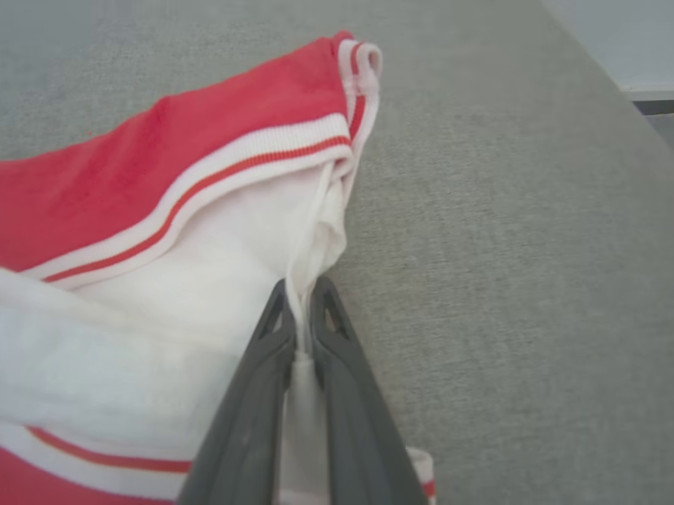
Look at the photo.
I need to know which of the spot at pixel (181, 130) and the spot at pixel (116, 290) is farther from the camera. the spot at pixel (181, 130)
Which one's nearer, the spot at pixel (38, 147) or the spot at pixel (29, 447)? the spot at pixel (29, 447)
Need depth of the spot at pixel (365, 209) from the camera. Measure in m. roughly 0.150 metres
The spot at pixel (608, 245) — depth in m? roughly 0.155 metres
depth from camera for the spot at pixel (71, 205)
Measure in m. roughly 0.144 metres
